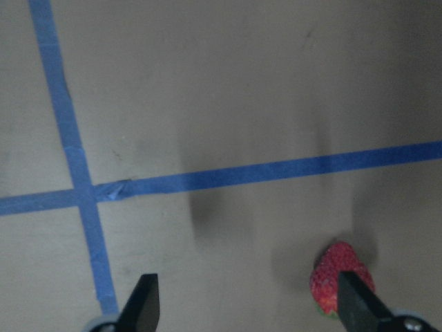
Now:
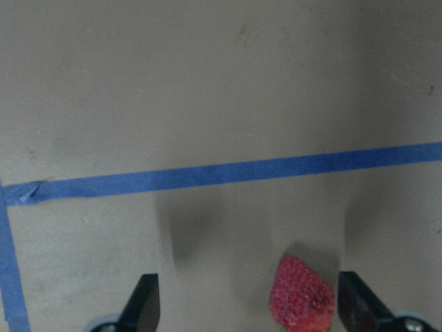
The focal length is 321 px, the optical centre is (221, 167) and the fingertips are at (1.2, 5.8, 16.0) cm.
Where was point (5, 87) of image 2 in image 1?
[94, 98]
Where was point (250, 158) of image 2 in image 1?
[314, 154]
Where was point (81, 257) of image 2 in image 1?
[161, 246]
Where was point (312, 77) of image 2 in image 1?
[375, 75]
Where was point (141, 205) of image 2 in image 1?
[215, 199]
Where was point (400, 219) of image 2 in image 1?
out of view
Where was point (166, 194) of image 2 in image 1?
[237, 189]
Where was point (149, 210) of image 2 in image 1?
[222, 204]
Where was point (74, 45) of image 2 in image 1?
[153, 57]
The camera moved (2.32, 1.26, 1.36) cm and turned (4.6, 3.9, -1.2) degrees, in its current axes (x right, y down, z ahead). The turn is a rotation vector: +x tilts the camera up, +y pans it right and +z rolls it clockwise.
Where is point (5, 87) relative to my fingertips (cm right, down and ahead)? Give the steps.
Match in image 1: (94, 98)
Lens distortion: small
Without the rotation = (94, 98) rotated by (-4.6, -3.9, 1.2) degrees = (71, 120)
Parallax in x = 71 - 5 = 66 px
Pixels from centre = 71 - 221 = -150 px
Depth = (focal length * move right - pixels from centre * move ahead) / parallax = (321 * 2.32 - (-150) * 1.36) / 66 = (744.72 - (-204)) / 66 = 948.72 / 66 = 14.4 cm
Right of the camera = (x - centre x) * depth / focal length = (5 - 221) * 14.4 / 321 = -9.7 cm
Down from the camera = (y - centre y) * depth / focal length = (87 - 167) * 14.4 / 321 = -3.6 cm
From the fingertips = (right, down, depth) - fingertips = (-9.7, -3.6, 14.4) - (1.2, 5.8, 16.0) = (-10.9, -9.4, -1.6) cm
Would closing now pinch that exact spot? no
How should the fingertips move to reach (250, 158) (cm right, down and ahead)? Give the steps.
Match in image 1: (314, 154)
Lens distortion: small
Without the rotation = (314, 154) rotated by (-4.6, -3.9, 1.2) degrees = (291, 181)
Parallax in x = 291 - 250 = 41 px
Pixels from centre = 291 - 221 = 70 px
Depth = (focal length * move right - pixels from centre * move ahead) / parallax = (321 * 2.32 - 70 * 1.36) / 41 = (744.72 - 95.2) / 41 = 649.52 / 41 = 15.8 cm
Right of the camera = (x - centre x) * depth / focal length = (250 - 221) * 15.8 / 321 = 1.4 cm
Down from the camera = (y - centre y) * depth / focal length = (158 - 167) * 15.8 / 321 = -0.4 cm
From the fingertips = (right, down, depth) - fingertips = (1.4, -0.4, 15.8) - (1.2, 5.8, 16.0) = (0.2, -6.2, -0.2) cm
Would closing now pinch that exact spot? no
